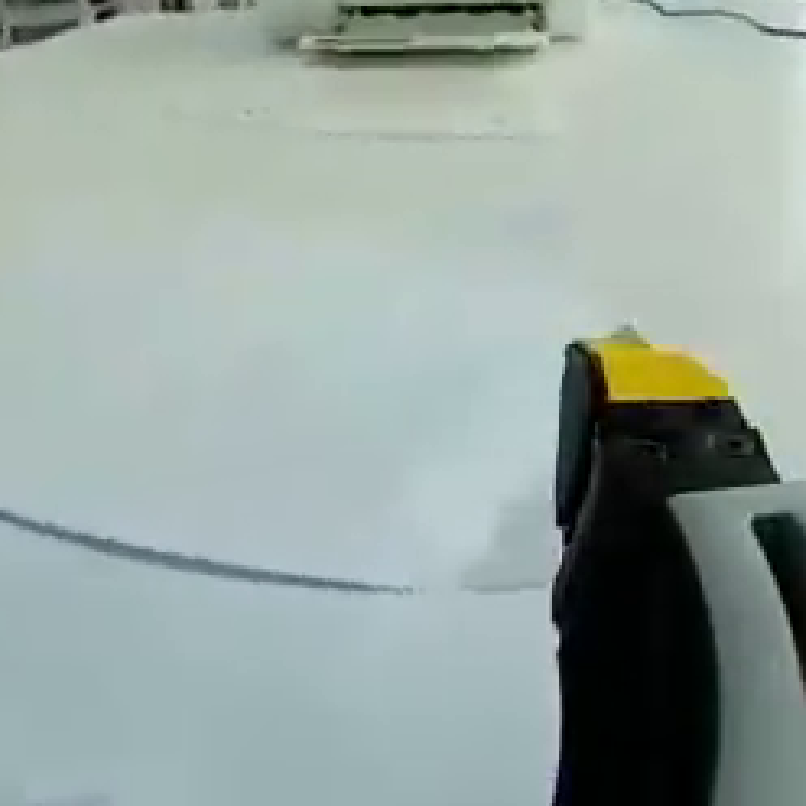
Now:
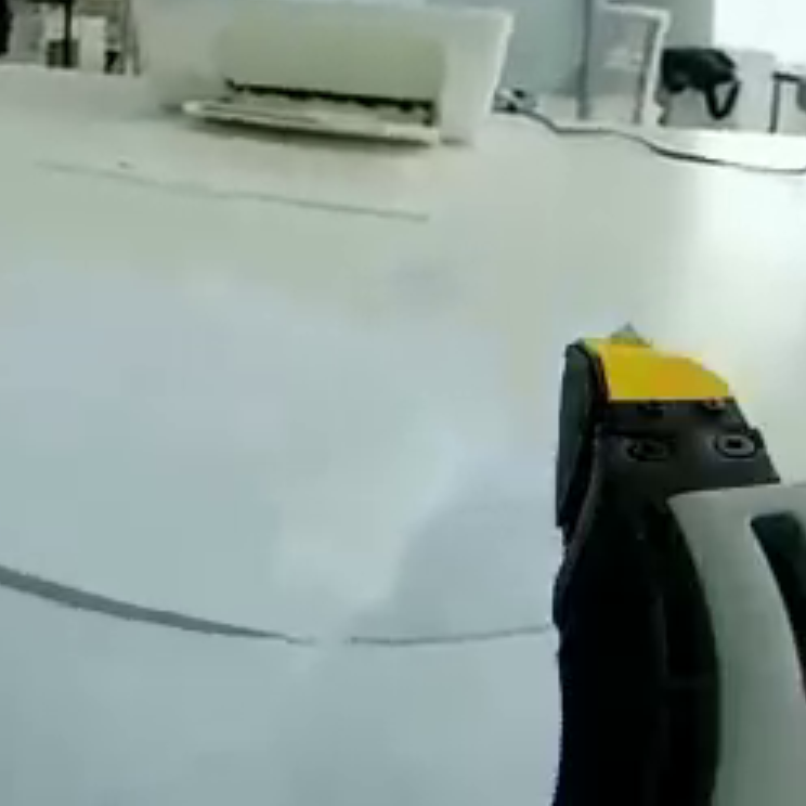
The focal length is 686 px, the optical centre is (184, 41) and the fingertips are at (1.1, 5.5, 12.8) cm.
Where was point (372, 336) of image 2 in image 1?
[483, 278]
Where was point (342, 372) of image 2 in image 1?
[454, 320]
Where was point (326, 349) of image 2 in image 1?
[440, 297]
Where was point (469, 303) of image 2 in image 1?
[579, 226]
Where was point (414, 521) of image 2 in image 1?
[513, 467]
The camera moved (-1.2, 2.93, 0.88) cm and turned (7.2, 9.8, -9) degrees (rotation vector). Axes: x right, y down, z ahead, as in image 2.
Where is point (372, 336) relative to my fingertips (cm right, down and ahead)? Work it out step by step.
In image 1: (483, 278)
Lens distortion: too large to triangulate
Depth ~ 25.0 cm
Right of the camera ~ 7.5 cm
Down from the camera ~ 11.8 cm
Offset = (right, down, depth) - fingertips = (7.5, 11.8, 25.0) - (1.1, 5.5, 12.8) = (6.4, 6.3, 12.2) cm
Is that point where the fingertips would close? no
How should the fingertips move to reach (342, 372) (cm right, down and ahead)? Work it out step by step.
In image 1: (454, 320)
Lens distortion: too large to triangulate
Depth ~ 22.1 cm
Right of the camera ~ 5.7 cm
Down from the camera ~ 11.9 cm
Offset = (right, down, depth) - fingertips = (5.7, 11.9, 22.1) - (1.1, 5.5, 12.8) = (4.6, 6.4, 9.3) cm
Is that point where the fingertips would close? no
